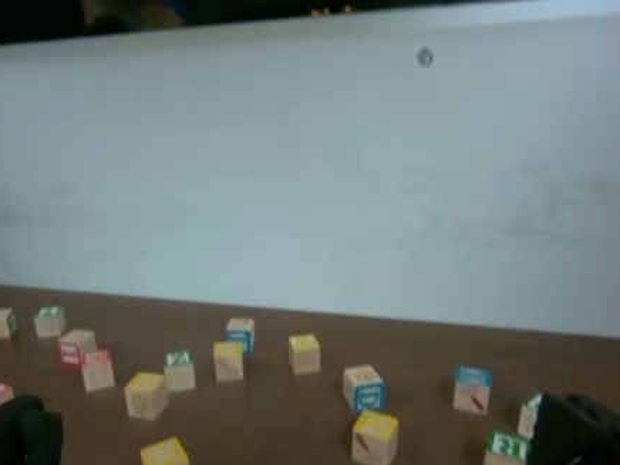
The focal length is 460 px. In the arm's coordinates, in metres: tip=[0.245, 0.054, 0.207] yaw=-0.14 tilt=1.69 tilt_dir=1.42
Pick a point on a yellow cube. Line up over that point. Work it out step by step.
Yellow cube: at (165, 460)
Where the gripper would land: below the image
Gap right in the image ≈ -0.095 m
Gap up in the image ≈ 0.215 m
Image right, in the arm's axes = (cos(yaw), sin(yaw)) = (cos(-0.14), sin(-0.14)) = (0.990, -0.140)
Image up, in the arm's axes = (-sin(yaw), cos(yaw)) = (0.140, 0.990)
Move = gap right · image right + gap up · image up = -0.095 · (0.990, -0.140) + 0.215 · (0.140, 0.990) = (-0.064, 0.226) m
Target = tip + move = (0.245, 0.054) + (-0.064, 0.226) = (0.181, 0.280) m
Length of the move = √((-0.064)² + 0.226²) = 0.235 m
Lined up before moving (within 0.02 m)? 0.235 ≥ 0.02, so no
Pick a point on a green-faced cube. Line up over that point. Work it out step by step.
Green-faced cube: at (181, 363)
Where the gripper would land: below the image
Gap right in the image ≈ -0.110 m
Gap up in the image ≈ 0.360 m
Image right, in the arm's axes = (cos(yaw), sin(yaw)) = (cos(-0.14), sin(-0.14)) = (0.990, -0.140)
Image up, in the arm's axes = (-sin(yaw), cos(yaw)) = (0.140, 0.990)
Move = gap right · image right + gap up · image up = -0.110 · (0.990, -0.140) + 0.360 · (0.140, 0.990) = (-0.058, 0.372) m
Target = tip + move = (0.245, 0.054) + (-0.058, 0.372) = (0.187, 0.426) m
Length of the move = √((-0.058)² + 0.372²) = 0.376 m
Lined up before moving (within 0.02 m)? 0.376 ≥ 0.02, so no
